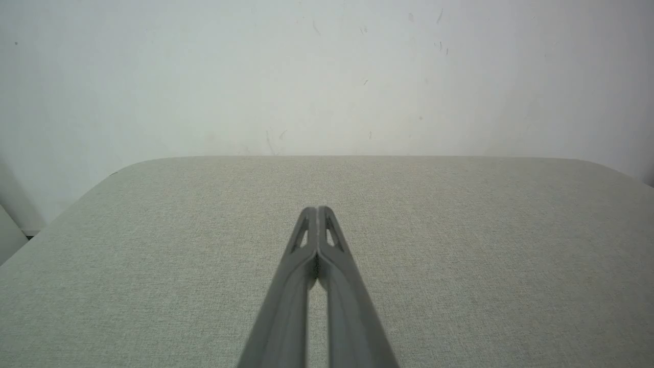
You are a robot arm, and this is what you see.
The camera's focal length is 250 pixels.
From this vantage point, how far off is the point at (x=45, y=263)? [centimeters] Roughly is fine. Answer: 26
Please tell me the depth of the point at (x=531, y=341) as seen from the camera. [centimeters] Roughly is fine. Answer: 20
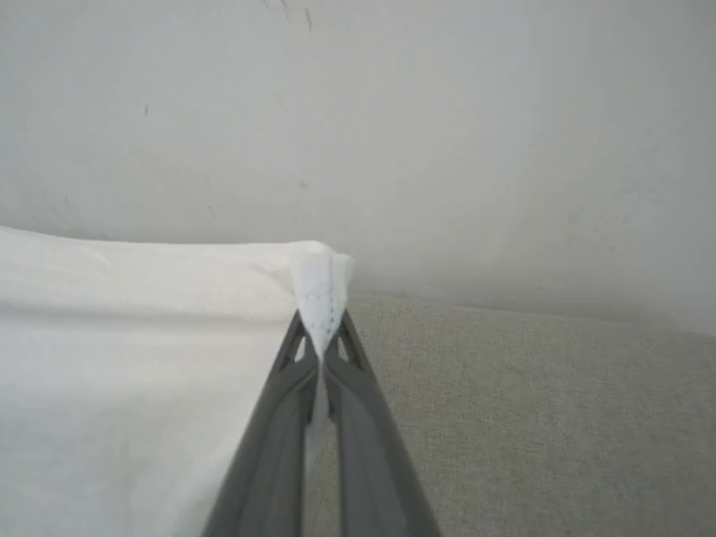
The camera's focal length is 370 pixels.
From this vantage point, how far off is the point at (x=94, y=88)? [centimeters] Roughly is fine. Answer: 32
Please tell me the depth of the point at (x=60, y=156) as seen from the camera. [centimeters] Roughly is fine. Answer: 38
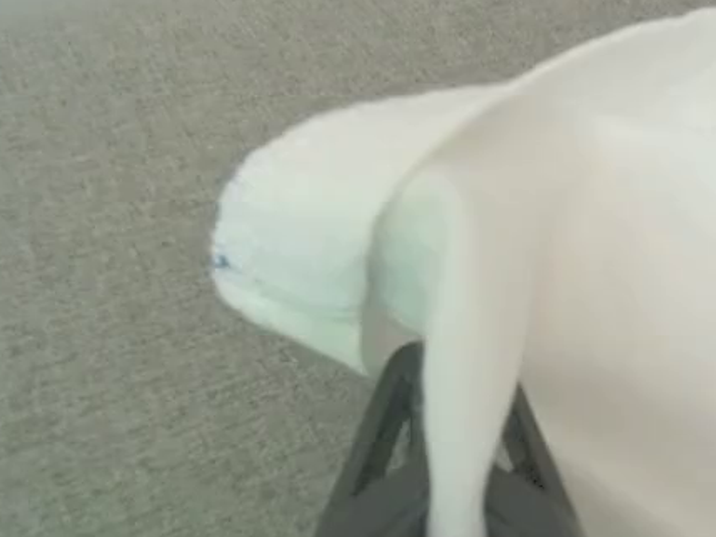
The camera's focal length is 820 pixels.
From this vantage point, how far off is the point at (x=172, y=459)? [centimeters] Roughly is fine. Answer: 13
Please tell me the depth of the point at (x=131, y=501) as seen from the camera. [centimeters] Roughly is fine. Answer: 13
